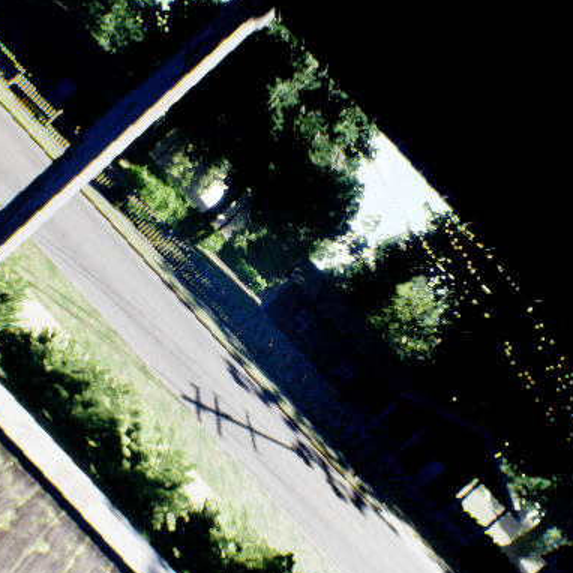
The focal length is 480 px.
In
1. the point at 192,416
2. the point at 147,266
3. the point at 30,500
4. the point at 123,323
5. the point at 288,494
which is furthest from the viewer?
the point at 147,266

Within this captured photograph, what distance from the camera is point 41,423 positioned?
5.33 meters

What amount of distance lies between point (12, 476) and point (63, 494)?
37 centimetres

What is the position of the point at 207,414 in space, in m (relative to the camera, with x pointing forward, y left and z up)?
(11.01, 1.83, -2.94)

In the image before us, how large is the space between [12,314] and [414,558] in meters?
18.5

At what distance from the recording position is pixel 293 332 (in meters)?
36.1

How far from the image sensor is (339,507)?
48.6 feet

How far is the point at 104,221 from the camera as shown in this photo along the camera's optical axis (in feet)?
58.5

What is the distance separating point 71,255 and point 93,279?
783 mm

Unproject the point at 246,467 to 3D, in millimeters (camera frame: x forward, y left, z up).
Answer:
(10563, 893, -3958)

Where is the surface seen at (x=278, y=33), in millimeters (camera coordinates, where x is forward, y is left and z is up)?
(40742, 776, 21624)

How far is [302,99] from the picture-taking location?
42.5 metres

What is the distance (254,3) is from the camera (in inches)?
128

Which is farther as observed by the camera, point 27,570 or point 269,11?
point 269,11

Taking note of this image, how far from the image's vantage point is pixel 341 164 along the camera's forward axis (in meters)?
42.4

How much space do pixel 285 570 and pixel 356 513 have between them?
10.8m

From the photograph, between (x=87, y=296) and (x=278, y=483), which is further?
(x=278, y=483)

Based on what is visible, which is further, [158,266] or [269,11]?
[158,266]

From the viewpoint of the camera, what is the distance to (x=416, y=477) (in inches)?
1447

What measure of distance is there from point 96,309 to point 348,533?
9.29 meters

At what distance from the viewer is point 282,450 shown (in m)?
14.2

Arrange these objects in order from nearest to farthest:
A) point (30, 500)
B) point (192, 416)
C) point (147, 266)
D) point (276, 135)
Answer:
point (30, 500) < point (192, 416) < point (147, 266) < point (276, 135)

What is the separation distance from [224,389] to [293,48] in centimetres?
3355
